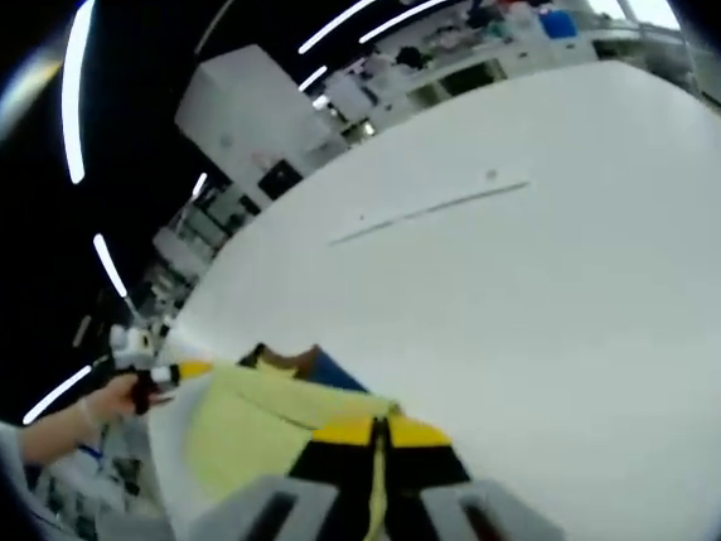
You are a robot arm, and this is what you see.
From where the camera sits, does the thin pale strip at x=464, y=199 lie nearer than the point at x=367, y=433? True or false? false
i need the depth for the point at x=490, y=233
(Unit: millimetres) 215 mm
Please report the distance between the lens and the point at x=473, y=249. (Unit: millimetres) 218 mm
